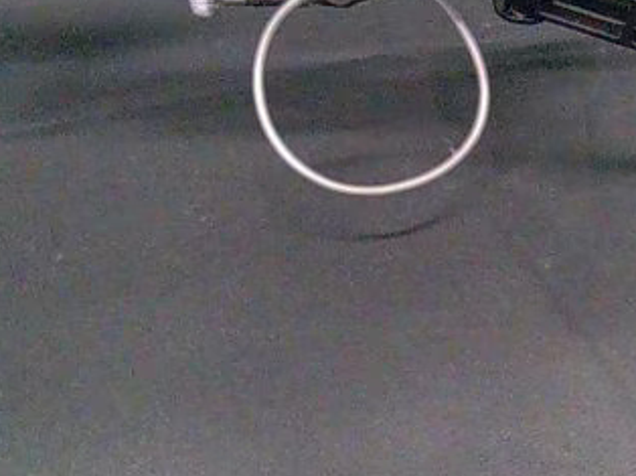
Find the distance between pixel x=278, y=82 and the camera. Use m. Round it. ~0.40 metres
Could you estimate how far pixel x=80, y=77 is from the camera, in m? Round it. ~0.42 metres
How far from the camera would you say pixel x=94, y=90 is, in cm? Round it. ~41 centimetres
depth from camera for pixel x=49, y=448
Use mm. ~240 millimetres
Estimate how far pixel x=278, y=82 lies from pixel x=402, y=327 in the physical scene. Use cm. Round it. ~18 centimetres
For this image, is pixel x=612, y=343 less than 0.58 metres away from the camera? yes
